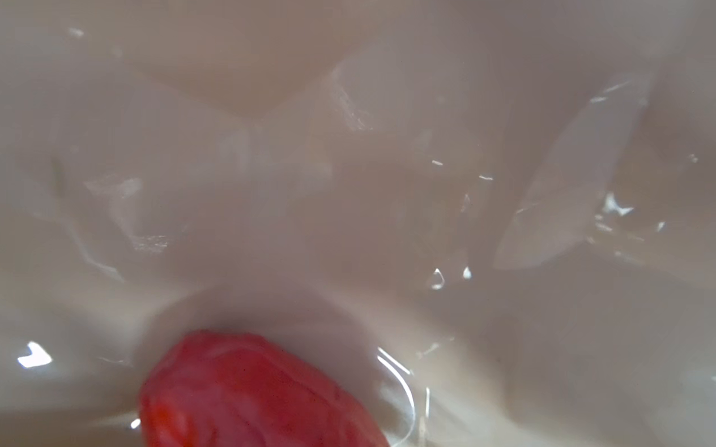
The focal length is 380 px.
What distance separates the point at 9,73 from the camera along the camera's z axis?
6.4cm

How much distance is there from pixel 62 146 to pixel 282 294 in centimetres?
5.3

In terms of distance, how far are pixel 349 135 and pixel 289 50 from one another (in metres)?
0.017

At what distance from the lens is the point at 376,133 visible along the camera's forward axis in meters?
0.072

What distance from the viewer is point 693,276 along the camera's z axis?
0.076 m

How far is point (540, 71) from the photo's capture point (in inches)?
2.58

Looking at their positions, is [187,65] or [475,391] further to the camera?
[475,391]

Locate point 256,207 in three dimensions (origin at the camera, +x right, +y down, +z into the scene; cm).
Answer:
(-2.1, -0.3, 7.9)

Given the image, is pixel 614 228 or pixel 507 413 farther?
pixel 507 413

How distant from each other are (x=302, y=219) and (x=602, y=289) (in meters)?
0.064

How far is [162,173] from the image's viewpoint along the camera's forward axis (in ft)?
0.237

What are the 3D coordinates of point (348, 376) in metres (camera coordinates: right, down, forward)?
(-0.003, 0.040, 0.103)

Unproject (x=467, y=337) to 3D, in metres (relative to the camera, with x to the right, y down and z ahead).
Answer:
(0.028, 0.029, 0.101)

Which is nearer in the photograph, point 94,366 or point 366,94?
point 366,94

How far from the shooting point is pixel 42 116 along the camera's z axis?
2.62 inches

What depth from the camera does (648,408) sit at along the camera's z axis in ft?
0.302

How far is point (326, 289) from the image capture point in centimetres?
9.3

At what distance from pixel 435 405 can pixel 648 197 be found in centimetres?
7.1

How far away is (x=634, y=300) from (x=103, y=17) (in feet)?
0.367

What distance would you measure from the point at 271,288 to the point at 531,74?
0.214 feet

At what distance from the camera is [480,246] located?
85 millimetres
